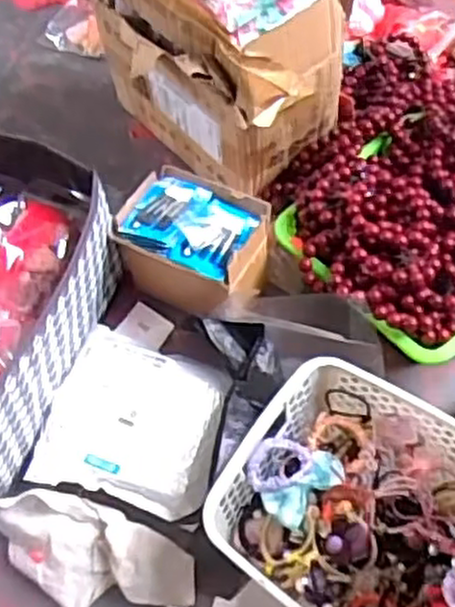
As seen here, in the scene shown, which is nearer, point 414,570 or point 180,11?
point 414,570

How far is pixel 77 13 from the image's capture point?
44.54 inches

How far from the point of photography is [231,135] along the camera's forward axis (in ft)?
2.593

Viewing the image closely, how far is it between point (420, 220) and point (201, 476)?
0.324m

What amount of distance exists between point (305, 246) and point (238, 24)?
231mm

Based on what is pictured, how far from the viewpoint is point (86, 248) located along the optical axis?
27.08 inches

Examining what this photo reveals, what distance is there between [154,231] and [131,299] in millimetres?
119

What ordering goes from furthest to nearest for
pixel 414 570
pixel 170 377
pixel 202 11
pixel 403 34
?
pixel 403 34 > pixel 170 377 > pixel 202 11 > pixel 414 570

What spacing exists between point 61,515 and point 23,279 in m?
0.219

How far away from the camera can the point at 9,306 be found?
730mm

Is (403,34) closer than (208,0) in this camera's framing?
No

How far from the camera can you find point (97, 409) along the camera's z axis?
0.739m

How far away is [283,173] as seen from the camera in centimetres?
87.9

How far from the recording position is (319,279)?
748 millimetres

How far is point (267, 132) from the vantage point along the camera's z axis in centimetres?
77.3

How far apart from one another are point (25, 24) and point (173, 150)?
402 mm

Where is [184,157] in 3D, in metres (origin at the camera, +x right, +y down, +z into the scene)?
(-0.055, -0.188, 0.945)

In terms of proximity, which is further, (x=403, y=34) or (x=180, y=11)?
(x=403, y=34)

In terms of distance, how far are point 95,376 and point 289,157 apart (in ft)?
1.099

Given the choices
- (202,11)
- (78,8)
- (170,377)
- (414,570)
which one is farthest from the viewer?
(78,8)

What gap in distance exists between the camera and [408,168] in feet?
2.647

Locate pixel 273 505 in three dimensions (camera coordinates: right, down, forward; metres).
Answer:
(0.039, 0.166, 0.641)

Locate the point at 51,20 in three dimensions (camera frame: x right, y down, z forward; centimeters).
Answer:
(-28.0, -45.0, 115.3)
